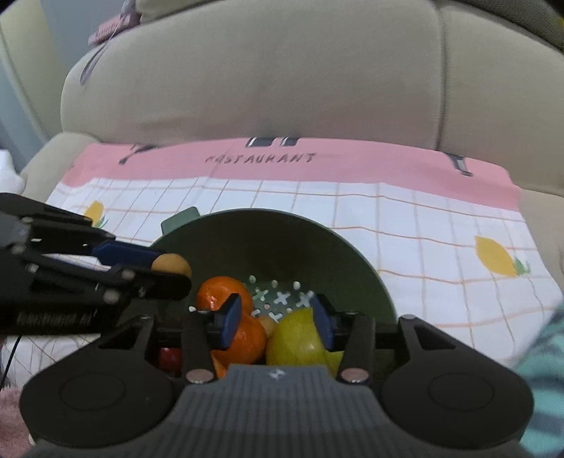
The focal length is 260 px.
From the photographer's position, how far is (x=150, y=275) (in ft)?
0.432

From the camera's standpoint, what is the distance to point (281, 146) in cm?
38.8

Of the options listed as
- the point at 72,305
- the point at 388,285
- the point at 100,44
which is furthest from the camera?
the point at 100,44

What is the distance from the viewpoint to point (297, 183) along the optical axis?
1.087 feet

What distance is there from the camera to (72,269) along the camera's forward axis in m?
0.089

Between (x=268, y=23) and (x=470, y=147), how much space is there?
0.386 metres

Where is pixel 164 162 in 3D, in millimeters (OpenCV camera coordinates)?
(-203, -132, 420)

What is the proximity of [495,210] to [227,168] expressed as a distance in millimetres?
389

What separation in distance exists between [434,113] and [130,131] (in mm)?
606

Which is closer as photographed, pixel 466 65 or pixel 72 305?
pixel 72 305

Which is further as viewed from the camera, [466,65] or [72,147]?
[72,147]

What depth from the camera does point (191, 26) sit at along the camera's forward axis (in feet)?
1.152

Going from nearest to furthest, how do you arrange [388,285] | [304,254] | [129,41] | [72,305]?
1. [72,305]
2. [304,254]
3. [388,285]
4. [129,41]

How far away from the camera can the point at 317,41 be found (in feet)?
1.055

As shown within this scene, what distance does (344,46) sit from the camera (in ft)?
1.032

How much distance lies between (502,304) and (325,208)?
0.739 ft

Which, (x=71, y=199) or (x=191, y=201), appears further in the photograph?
(x=71, y=199)

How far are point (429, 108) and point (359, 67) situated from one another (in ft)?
0.412

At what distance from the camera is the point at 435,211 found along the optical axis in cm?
27.8

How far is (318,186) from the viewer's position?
32.3cm

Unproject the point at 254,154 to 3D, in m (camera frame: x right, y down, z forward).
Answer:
(-0.039, -0.125, 0.386)

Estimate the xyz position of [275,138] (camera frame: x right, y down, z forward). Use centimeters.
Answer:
(-0.8, -16.0, 41.1)

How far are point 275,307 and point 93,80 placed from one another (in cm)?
68.0
